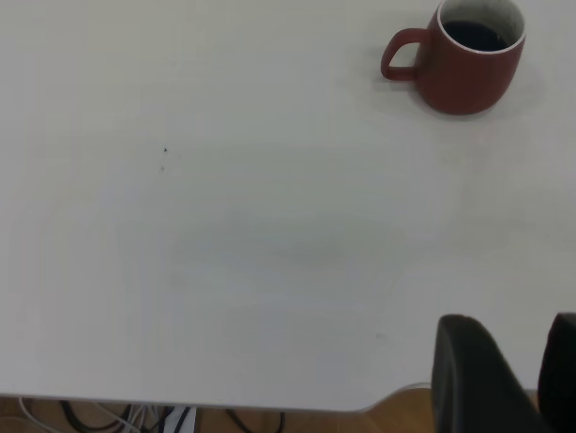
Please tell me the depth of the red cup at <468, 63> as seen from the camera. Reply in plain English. The camera is separated from the red cup at <468, 63> by 51.9cm.
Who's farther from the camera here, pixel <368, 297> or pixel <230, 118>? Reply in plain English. Between pixel <230, 118> and pixel <368, 297>, the one that lies farther from the camera is pixel <230, 118>.
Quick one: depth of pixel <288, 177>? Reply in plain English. Pixel <288, 177> sits 55.2cm from the camera.
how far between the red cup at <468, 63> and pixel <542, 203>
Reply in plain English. The red cup at <468, 63> and pixel <542, 203> are 14.5cm apart.
